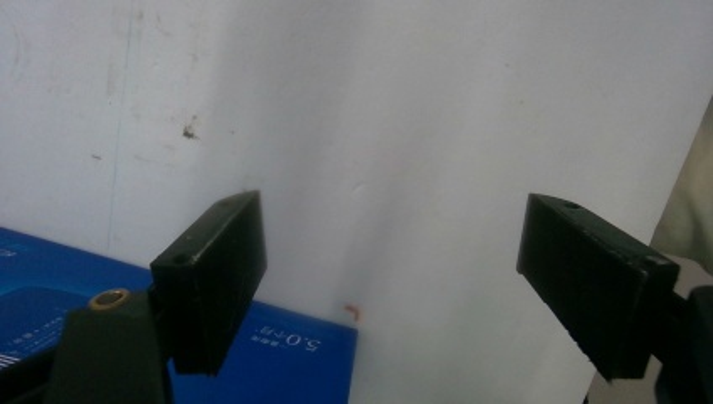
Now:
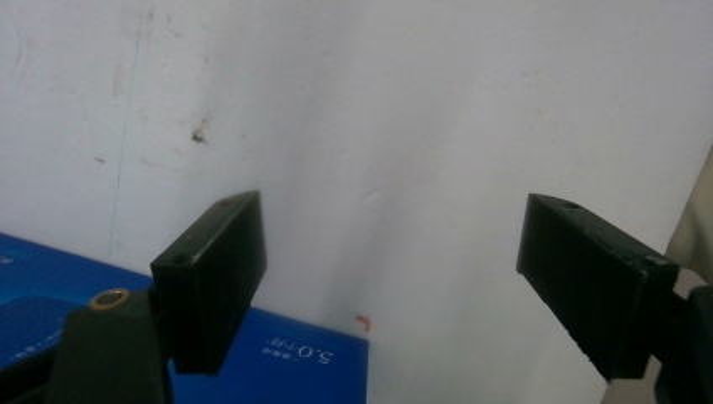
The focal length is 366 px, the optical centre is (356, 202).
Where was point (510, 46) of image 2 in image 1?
[492, 38]
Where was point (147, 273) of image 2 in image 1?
[145, 268]
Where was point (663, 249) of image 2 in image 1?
[649, 241]
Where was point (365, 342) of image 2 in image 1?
[354, 331]
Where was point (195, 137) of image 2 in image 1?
[187, 133]
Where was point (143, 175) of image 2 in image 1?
[138, 171]
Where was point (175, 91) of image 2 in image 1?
[166, 89]
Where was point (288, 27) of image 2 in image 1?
[273, 24]
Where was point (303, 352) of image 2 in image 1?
[291, 340]
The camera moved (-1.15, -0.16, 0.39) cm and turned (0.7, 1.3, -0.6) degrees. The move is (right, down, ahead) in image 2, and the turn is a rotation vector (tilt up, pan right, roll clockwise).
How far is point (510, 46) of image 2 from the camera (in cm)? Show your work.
Match in image 1: (492, 38)
Lens distortion: small
Without the rotation = (492, 38) rotated by (-0.7, -1.3, 0.6) degrees = (484, 46)
Parallax in x = 484 - 510 = -26 px
Pixels from centre = 484 - 356 = 128 px
Depth = (focal length * move right - pixels from centre * move ahead) / parallax = (366 * (-1.15) - 128 * 0.39) / (-26) = (-420.9 - 49.92) / (-26) = -470.82 / (-26) = 18.1 cm
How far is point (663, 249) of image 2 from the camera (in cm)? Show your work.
Match in image 1: (649, 241)
Lens distortion: small
Without the rotation = (649, 241) rotated by (-0.7, -1.3, 0.6) degrees = (636, 248)
Parallax in x = 636 - 663 = -27 px
Pixels from centre = 636 - 356 = 280 px
Depth = (focal length * move right - pixels from centre * move ahead) / parallax = (366 * (-1.15) - 280 * 0.39) / (-27) = (-420.9 - 109.2) / (-27) = -530.1 / (-27) = 19.6 cm
